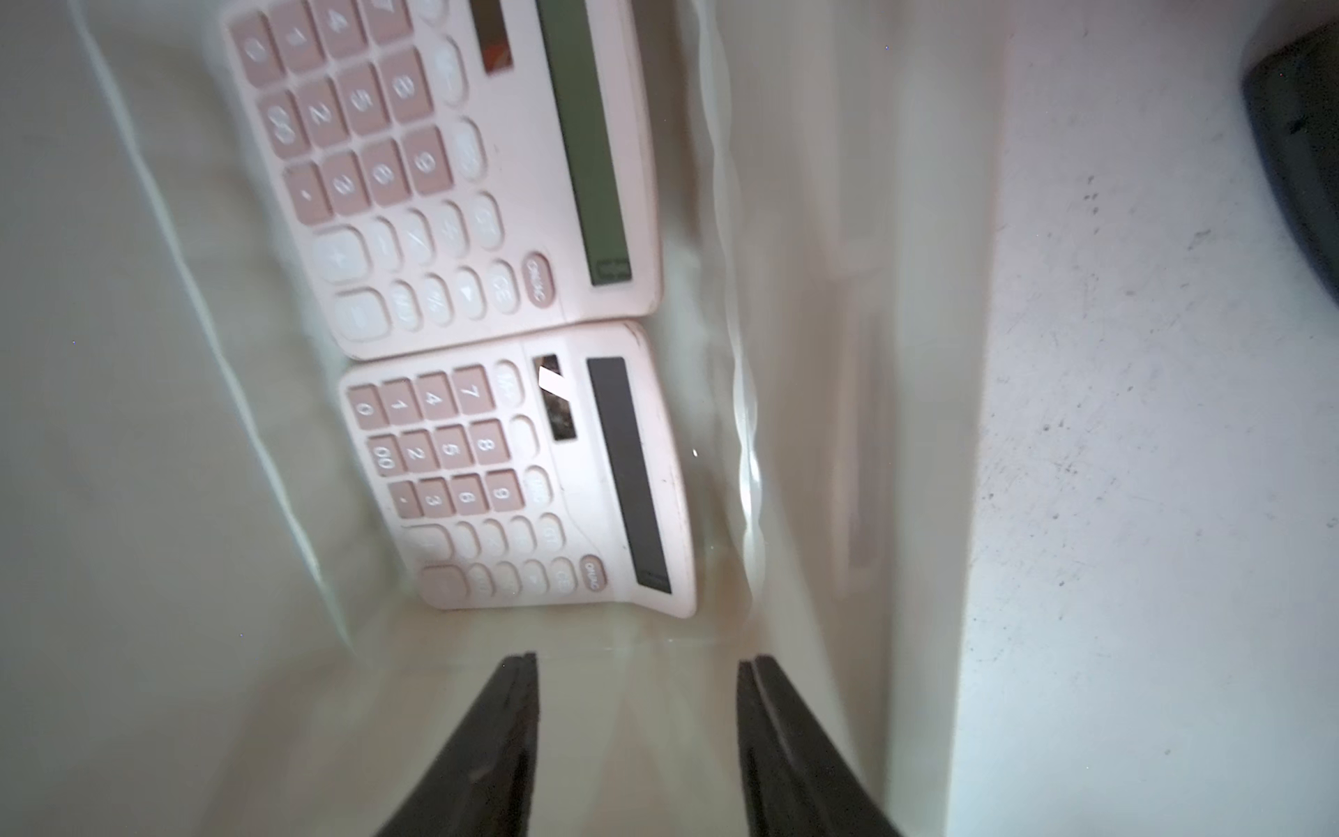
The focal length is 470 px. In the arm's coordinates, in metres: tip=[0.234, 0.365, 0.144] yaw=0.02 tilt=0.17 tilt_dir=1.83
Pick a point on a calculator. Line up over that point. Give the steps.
Calculator: pixel (448, 123)
Going straight down, the gripper lands at: (660, 471)
Gap right in the picture ≈ -0.075 m
Gap up in the picture ≈ 0.120 m
Picture right, in the arm's axes = (cos(yaw), sin(yaw)) = (cos(0.02), sin(0.02)) = (1.000, 0.020)
Picture up, in the arm's axes = (-sin(yaw), cos(yaw)) = (-0.020, 1.000)
Move = gap right × picture right + gap up × picture up = -0.075 × (1.000, 0.020) + 0.120 × (-0.020, 1.000) = (-0.077, 0.118) m
Target = tip + move = (0.234, 0.365) + (-0.077, 0.118) = (0.157, 0.483) m
Length of the move = √((-0.077)² + 0.118²) = 0.141 m
Already lined up (within 0.02 m)? 0.141 ≥ 0.02, so no
